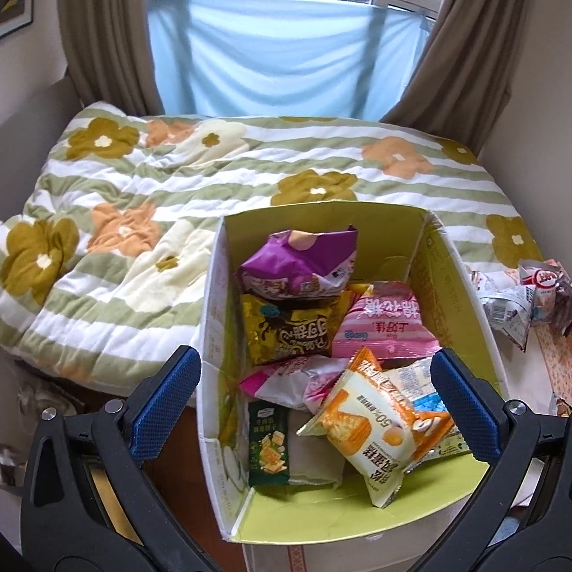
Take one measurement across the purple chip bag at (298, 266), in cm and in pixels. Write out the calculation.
True size ≈ 6.5 cm
Edges: (296, 230), (300, 299)
Apparent size = √((300 - 296)² + (299 - 230)²) = 69 px
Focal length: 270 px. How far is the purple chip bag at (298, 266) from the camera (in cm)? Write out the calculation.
Depth = focal length × true size / apparent size = 270 × 6.5 / 69 = 25.4 cm
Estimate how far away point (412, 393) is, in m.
0.239
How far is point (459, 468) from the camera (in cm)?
18.6
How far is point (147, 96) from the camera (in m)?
0.938
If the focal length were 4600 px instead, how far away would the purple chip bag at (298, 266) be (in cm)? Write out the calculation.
Depth = focal length × true size / apparent size = 4600 × 6.5 / 69 = 433.3 cm
